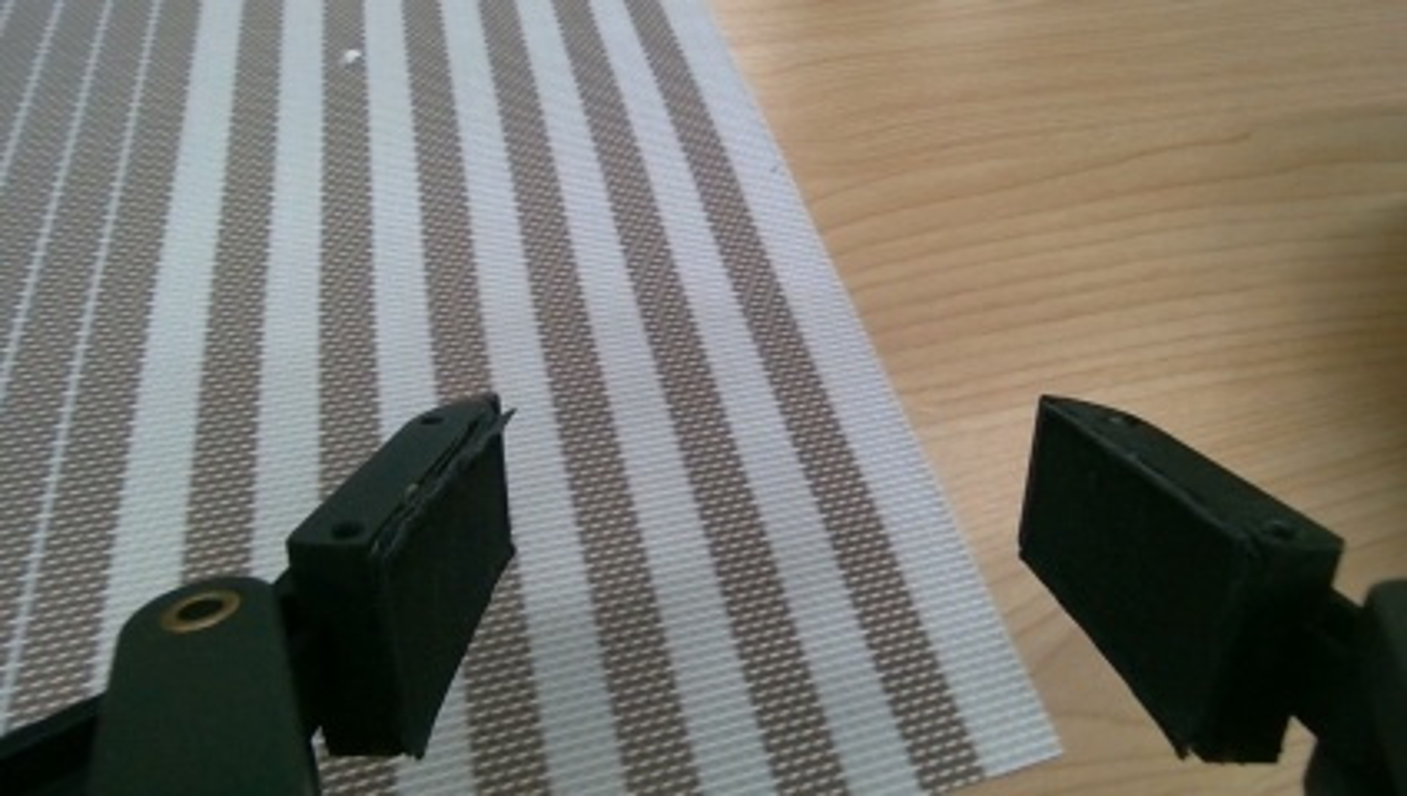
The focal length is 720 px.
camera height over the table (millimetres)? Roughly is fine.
129 mm.
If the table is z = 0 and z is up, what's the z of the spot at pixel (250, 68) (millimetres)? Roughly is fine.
0 mm.
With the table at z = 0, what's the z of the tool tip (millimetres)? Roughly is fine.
29 mm.
